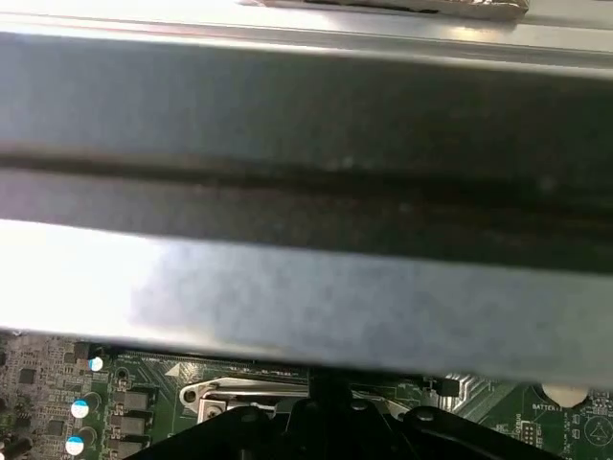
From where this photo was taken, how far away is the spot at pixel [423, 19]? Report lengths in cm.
About 21.0 cm
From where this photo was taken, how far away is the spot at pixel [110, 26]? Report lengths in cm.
About 21.2 cm
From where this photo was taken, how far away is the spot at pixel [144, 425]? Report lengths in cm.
About 16.3 cm
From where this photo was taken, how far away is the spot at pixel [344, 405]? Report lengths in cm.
About 11.6 cm
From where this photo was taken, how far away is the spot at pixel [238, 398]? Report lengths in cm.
About 16.6 cm
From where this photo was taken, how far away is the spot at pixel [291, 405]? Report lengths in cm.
About 11.6 cm
